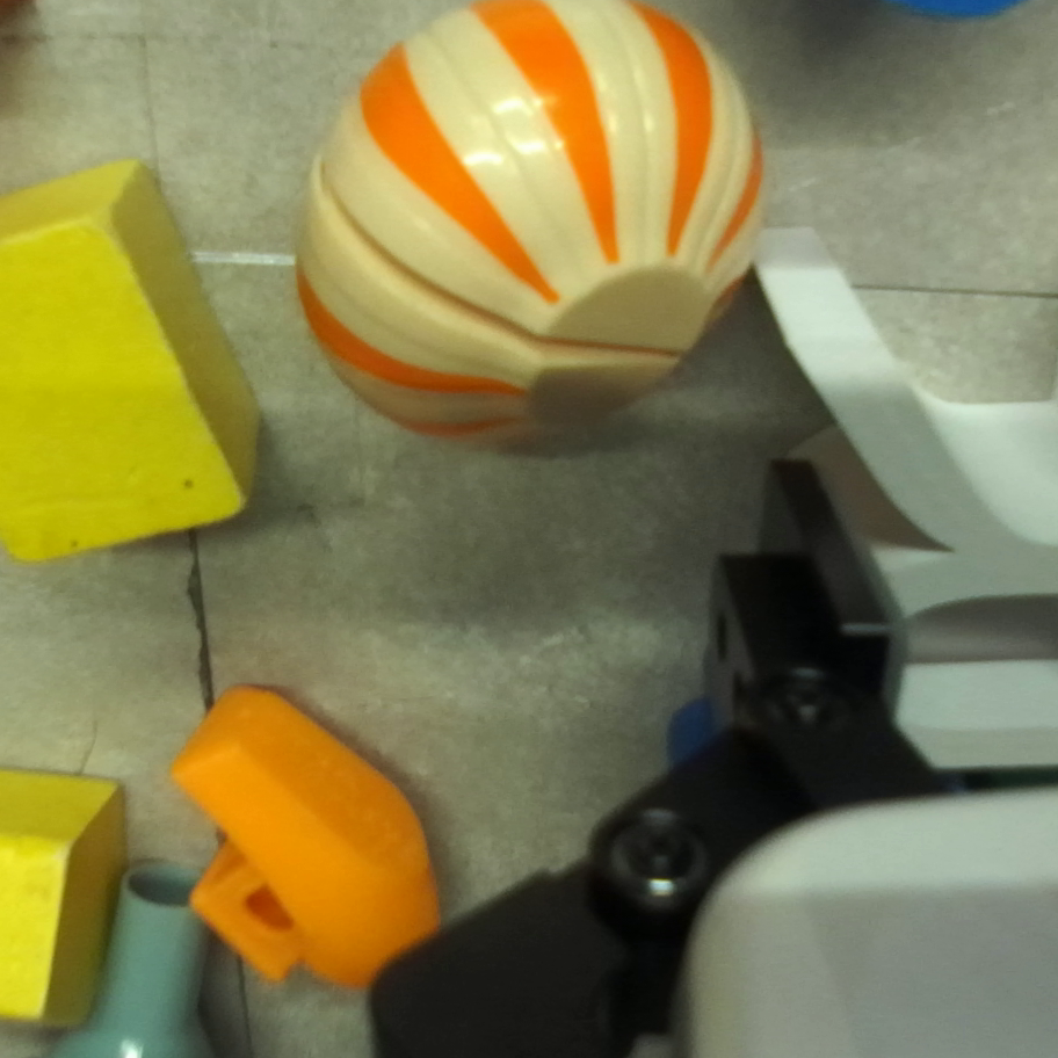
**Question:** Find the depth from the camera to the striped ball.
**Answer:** 12.4 centimeters.

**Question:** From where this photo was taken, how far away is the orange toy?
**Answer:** 19.8 centimeters.

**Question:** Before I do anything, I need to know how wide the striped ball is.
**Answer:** 4.5 centimeters.

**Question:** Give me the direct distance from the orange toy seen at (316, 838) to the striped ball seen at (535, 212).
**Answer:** 11.6 centimeters.

